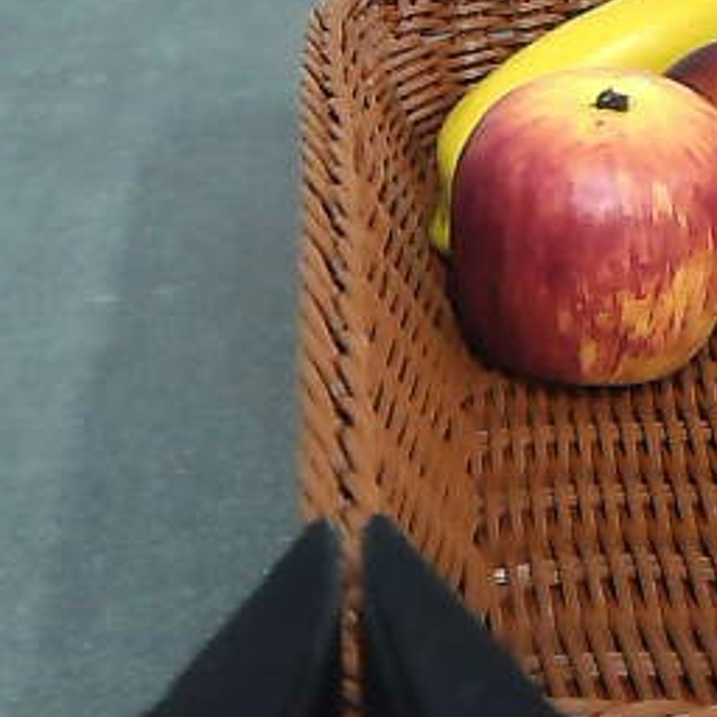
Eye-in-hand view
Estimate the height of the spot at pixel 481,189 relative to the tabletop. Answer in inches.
Roughly 2.5 inches.

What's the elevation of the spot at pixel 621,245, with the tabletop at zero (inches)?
Roughly 2.3 inches.

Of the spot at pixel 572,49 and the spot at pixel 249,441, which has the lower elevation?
The spot at pixel 249,441.

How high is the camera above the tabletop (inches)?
Roughly 8.3 inches.

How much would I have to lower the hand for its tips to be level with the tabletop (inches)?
Roughly 4.7 inches.

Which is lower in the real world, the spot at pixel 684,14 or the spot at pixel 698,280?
The spot at pixel 698,280.

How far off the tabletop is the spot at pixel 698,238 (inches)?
Roughly 2.3 inches.

